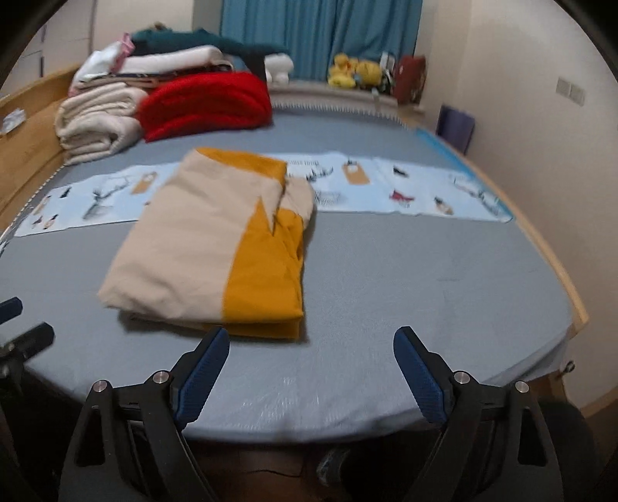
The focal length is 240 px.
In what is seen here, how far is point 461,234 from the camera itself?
19.89 inches

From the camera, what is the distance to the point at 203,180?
410mm

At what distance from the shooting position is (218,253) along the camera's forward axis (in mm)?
306

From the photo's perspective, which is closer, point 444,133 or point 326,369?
point 326,369

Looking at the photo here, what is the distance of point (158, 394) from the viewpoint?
0.06 meters

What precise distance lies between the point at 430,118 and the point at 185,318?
1700 millimetres

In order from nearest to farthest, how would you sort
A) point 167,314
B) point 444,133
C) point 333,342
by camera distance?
point 167,314 < point 333,342 < point 444,133

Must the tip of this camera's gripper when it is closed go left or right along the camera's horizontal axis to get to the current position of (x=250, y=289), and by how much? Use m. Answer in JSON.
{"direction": "left", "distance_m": 0.071}

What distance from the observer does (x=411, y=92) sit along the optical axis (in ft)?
3.65

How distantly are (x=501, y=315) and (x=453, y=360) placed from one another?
180mm

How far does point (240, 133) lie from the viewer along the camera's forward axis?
818 mm

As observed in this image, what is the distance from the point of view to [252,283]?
11.15 inches

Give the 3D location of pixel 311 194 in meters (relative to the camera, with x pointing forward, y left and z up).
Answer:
(0.471, -0.005, 0.137)

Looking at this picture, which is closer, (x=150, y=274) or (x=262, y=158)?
(x=150, y=274)

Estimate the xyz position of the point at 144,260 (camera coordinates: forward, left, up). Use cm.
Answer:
(27.3, 23.0, 0.1)

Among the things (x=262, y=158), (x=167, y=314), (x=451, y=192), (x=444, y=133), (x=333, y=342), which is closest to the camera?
(x=167, y=314)

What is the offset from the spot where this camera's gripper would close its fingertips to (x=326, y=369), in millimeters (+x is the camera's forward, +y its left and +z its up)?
(148, -21, -100)

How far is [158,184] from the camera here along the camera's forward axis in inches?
21.32

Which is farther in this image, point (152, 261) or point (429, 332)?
point (429, 332)

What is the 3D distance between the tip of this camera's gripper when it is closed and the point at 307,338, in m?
0.19

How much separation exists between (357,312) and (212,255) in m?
0.22

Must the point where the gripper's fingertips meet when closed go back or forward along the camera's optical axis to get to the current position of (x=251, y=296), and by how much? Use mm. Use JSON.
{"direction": "forward", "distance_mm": 140}

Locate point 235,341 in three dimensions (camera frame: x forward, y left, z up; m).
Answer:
(0.290, 0.097, -0.106)

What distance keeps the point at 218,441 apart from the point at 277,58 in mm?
1626

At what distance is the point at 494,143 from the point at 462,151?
0.822ft

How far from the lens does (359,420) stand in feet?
0.77

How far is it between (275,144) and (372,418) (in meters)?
0.81
